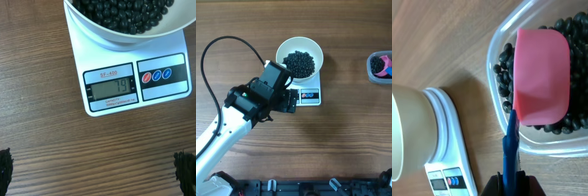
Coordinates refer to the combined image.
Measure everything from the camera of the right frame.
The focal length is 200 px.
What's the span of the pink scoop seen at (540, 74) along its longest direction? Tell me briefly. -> Roughly 6.5 centimetres.
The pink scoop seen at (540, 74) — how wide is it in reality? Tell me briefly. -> About 3.7 centimetres.
